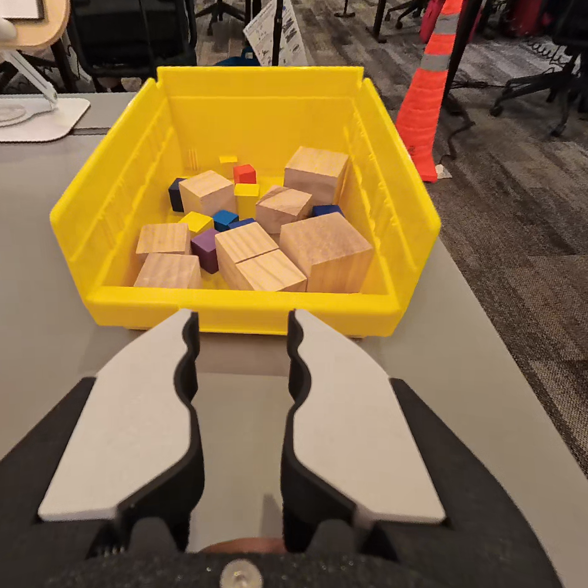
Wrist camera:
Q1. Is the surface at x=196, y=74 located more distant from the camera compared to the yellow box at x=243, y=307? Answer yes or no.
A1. Yes

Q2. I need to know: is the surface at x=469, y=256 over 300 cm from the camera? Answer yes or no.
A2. No

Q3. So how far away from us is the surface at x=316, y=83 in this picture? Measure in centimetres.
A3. 40.5 cm, roughly.

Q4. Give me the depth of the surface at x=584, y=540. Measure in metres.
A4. Roughly 0.190 m from the viewpoint.

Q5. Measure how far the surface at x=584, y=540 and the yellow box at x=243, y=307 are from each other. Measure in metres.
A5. I get 0.221 m.

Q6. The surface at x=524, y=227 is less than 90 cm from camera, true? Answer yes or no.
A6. No

